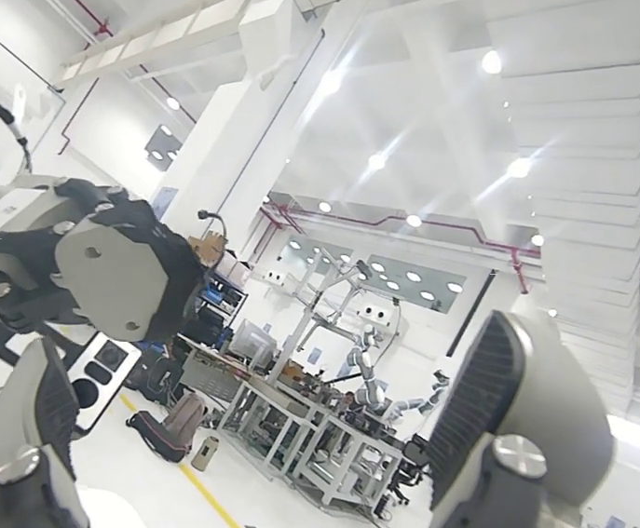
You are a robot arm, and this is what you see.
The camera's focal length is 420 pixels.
What's the range from the camera to point (x=533, y=359)?
a: 0.03 metres
b: 0.08 metres
c: 0.05 metres
b
Give me the depth of point (x=416, y=34).
a: 4.84 metres
b: 3.19 metres
a
Which one's further back, point (x=557, y=467) or point (x=343, y=155)?
a: point (x=557, y=467)
b: point (x=343, y=155)
b
what is distance of point (x=318, y=22) to the camera
a: 8.41 metres
b: 5.29 metres
b
When you look at this photo, can you tell me which of the two, point (x=90, y=264) or point (x=191, y=76), is positioned farther away from the camera that took it?
a: point (x=191, y=76)
b: point (x=90, y=264)
a
